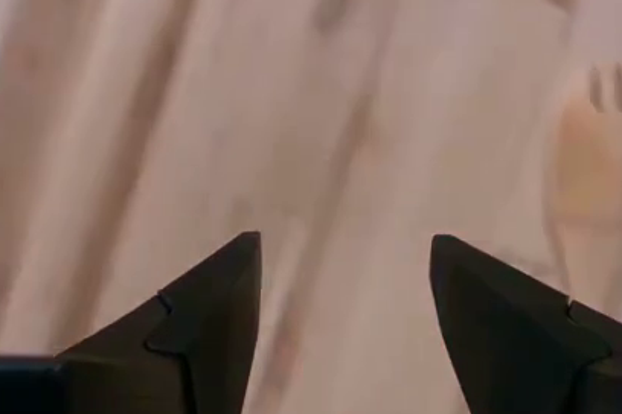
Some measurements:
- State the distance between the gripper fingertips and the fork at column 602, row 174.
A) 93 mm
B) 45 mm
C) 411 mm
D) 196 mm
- D
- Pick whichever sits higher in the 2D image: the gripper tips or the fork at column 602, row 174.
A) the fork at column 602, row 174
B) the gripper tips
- A
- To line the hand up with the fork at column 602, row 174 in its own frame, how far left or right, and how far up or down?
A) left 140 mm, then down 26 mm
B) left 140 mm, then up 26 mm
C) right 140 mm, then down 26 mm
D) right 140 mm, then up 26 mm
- C
